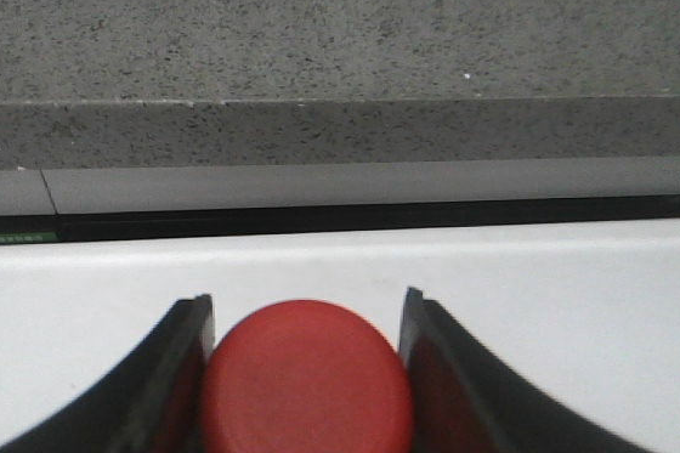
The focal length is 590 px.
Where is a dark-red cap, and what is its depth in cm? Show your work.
Position in the image: (306, 417)
Edge pixels: (202, 410), (411, 410)
Apparent size = 411 - 202 = 209 px
Actual size: about 3.4 cm
Distance = focal length * actual size / apparent size = 590 * 3.4 / 209 = 9.6 cm
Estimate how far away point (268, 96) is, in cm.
26.4
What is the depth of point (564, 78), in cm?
28.3
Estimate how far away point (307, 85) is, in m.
0.271
